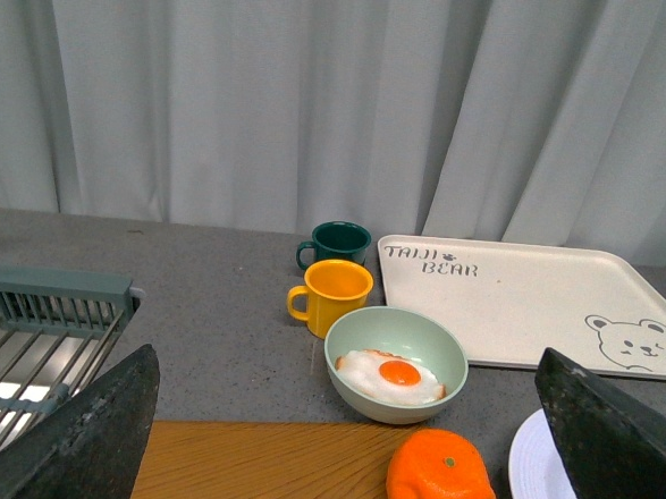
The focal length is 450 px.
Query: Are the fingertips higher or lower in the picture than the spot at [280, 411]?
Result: higher
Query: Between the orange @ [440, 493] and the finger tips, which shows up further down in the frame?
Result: the orange @ [440, 493]
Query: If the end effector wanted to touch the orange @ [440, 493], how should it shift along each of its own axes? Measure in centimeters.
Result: right by 8.1 cm, down by 20.4 cm and forward by 10.7 cm
